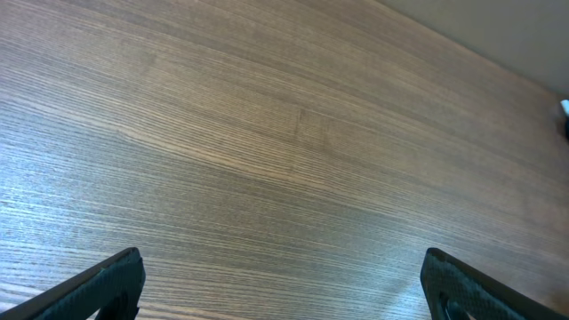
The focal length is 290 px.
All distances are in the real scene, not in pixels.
Calculate the distance from the spot at (161, 184) to the spot at (157, 153). A rough figure will do. Say it as you would aloud. three centimetres
So how far away from us is the spot at (108, 163) in this picture? A rough figure will do. Say it as you would aloud. twenty-four centimetres
In terms of distance from the camera, by what margin does the spot at (201, 75) exceed the spot at (231, 262)? A rough figure will do. Say it as you would aloud. six centimetres
